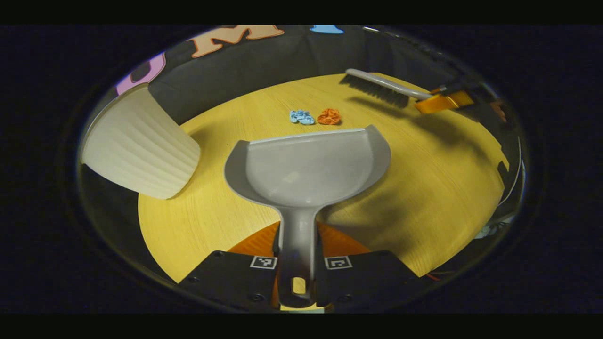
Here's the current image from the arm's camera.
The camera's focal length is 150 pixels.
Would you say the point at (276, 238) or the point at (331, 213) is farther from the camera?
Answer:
point at (331, 213)
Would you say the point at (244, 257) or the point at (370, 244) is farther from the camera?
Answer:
point at (370, 244)
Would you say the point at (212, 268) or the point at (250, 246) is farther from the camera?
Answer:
point at (250, 246)
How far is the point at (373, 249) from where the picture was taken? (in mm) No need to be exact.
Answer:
124
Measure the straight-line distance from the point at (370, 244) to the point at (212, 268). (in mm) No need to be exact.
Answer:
147
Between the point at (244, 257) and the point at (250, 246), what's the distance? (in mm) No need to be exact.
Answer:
21
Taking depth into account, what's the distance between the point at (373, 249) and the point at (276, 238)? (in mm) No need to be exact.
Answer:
105
